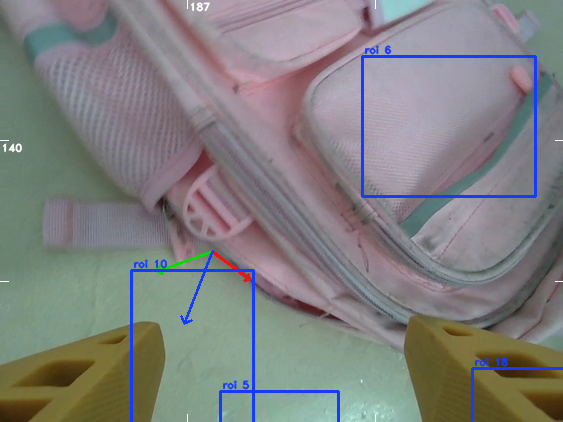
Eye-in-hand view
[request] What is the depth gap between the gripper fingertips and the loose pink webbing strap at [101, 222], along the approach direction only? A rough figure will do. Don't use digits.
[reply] Four inches
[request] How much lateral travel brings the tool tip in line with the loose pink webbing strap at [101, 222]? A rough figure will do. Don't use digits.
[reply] Left: four inches
